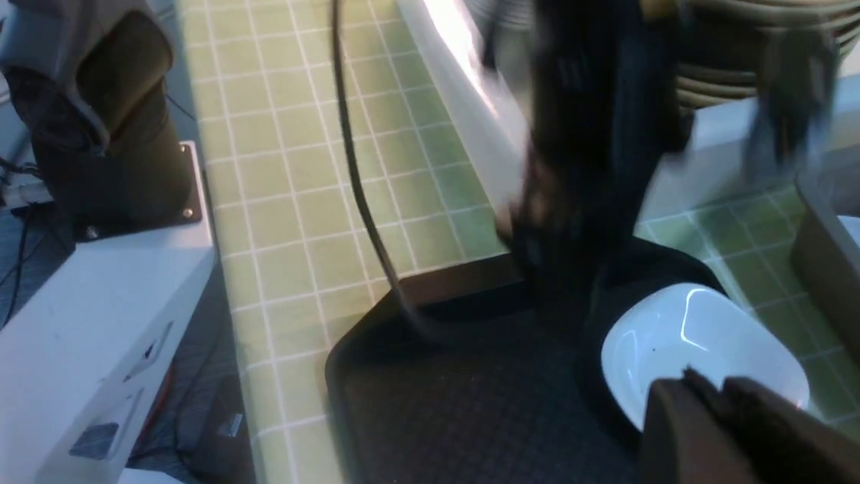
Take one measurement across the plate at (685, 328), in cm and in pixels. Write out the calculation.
True span ≈ 12.3 cm
Edges: (601, 365), (778, 340)
Span in the image = sqrt((778 - 601)^2 + (365 - 340)^2) = 179 px
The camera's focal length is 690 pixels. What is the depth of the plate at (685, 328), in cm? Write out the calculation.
Distance = focal length * true span / span in the image = 690 * 12.3 / 179 = 47.4 cm
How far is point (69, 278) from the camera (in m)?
0.491
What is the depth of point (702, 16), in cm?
40.8
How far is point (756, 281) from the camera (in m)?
0.519
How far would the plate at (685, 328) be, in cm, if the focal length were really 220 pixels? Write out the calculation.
Distance = focal length * true span / span in the image = 220 * 12.3 / 179 = 15.1 cm
